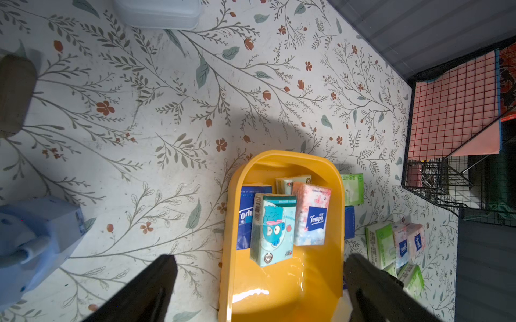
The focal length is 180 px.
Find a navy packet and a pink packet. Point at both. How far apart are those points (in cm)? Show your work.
Navy packet: pixel (245, 217), depth ≈ 21.4 cm
Pink packet: pixel (311, 215), depth ≈ 23.0 cm
Offset in the image plane ≈ 8.3 cm
Depth offset = 23.0 - 21.4 = 1.6 cm
Total distance = √(offset in the image plane² + depth offset²) = √(8.3² + 1.6²) = 8.5 cm
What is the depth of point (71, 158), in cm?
17.3
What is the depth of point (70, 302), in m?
0.169
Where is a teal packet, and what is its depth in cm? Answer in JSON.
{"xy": [272, 228], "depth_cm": 20.4}
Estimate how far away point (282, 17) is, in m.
0.296
